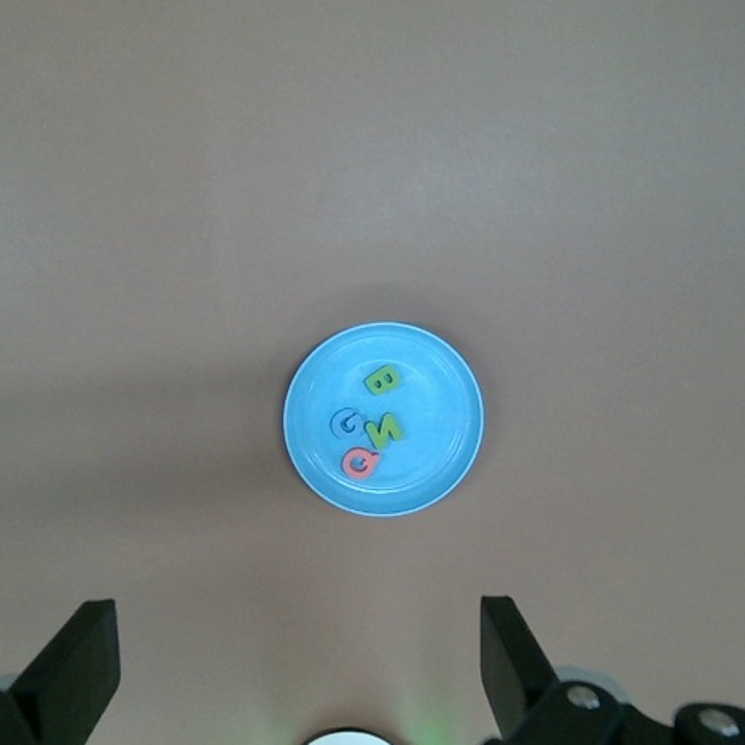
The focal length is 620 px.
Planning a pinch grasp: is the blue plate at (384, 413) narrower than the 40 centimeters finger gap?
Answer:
Yes
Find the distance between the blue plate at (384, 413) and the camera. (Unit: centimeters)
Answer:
In this image, the depth of the blue plate at (384, 413) is roughly 62.3 centimeters.
